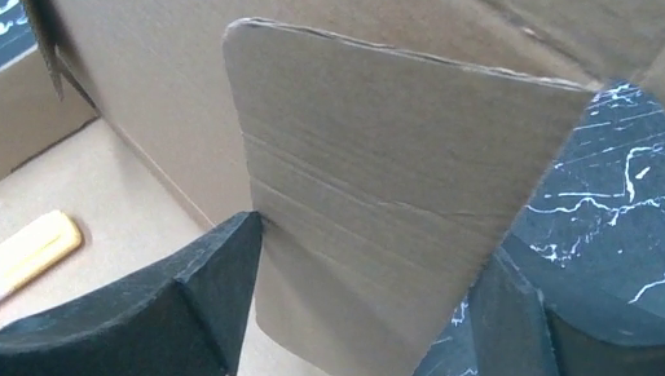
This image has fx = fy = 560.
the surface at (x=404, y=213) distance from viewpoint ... 10.8 centimetres
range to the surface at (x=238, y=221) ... 13.5 centimetres
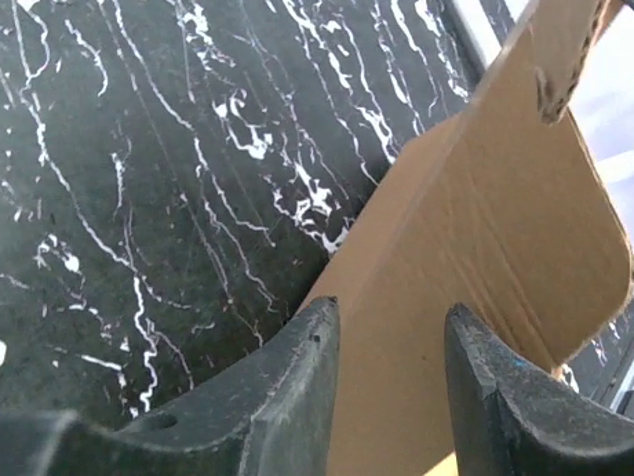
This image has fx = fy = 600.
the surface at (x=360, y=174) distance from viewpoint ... 43.1 centimetres
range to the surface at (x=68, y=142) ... 28.9 centimetres
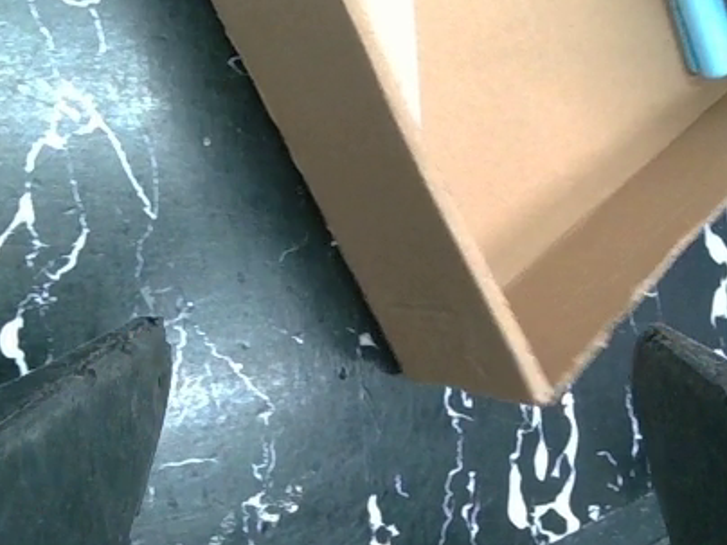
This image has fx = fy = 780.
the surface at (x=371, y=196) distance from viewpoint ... 20.6 centimetres
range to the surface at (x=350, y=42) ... 17.5 centimetres
